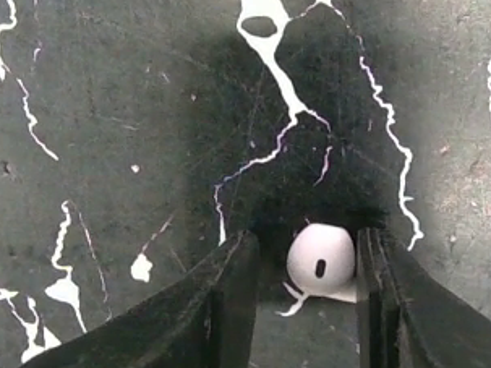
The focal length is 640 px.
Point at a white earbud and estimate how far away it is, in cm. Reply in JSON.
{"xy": [320, 260], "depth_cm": 14.7}
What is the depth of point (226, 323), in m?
0.10
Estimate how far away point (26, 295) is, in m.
0.16
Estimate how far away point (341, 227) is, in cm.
15.1
